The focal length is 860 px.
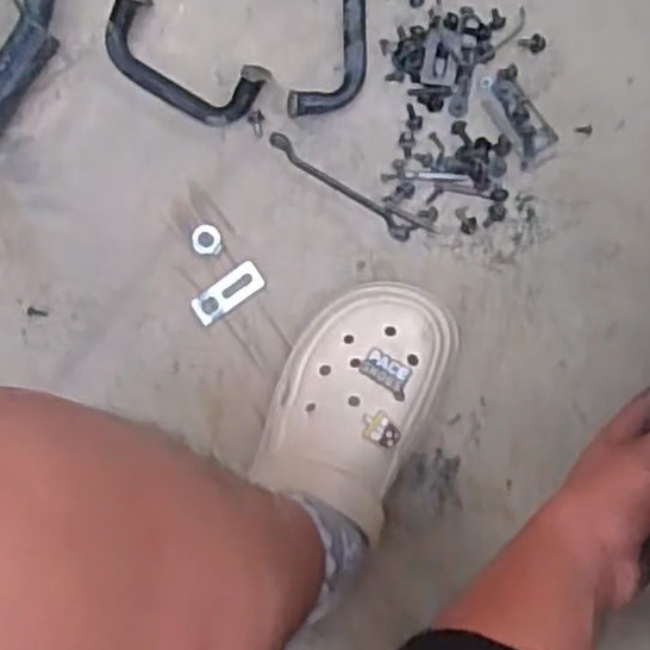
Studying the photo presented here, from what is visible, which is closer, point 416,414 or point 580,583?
point 580,583

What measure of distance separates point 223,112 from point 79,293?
19.8 centimetres

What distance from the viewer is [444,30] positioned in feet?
2.208

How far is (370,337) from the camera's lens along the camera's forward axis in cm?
64.1

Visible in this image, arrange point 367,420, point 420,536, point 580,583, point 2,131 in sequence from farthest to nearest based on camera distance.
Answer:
1. point 2,131
2. point 420,536
3. point 367,420
4. point 580,583

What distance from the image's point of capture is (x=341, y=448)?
2.033ft

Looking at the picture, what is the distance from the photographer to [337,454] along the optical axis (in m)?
0.619

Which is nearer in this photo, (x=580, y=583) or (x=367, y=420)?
(x=580, y=583)

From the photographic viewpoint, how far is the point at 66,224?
2.475 feet

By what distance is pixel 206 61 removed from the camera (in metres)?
0.729

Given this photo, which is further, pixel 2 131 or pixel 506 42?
pixel 2 131

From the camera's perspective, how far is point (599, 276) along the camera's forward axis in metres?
0.662

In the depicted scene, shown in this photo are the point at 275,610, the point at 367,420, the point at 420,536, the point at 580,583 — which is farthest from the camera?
the point at 420,536

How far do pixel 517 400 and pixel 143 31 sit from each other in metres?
0.440

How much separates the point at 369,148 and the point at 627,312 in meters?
0.243

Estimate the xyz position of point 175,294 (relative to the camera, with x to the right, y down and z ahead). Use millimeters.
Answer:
(-124, -27, 735)

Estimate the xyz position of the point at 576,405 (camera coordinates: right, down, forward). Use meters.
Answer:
(0.195, 0.061, 0.663)

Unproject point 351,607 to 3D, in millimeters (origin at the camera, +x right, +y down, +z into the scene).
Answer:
(22, 217, 689)

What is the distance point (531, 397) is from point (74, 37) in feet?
1.616

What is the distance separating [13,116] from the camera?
75.6 centimetres

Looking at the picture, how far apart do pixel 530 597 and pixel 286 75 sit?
0.466 m

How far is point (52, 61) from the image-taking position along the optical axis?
2.447 feet

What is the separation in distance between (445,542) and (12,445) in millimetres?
498
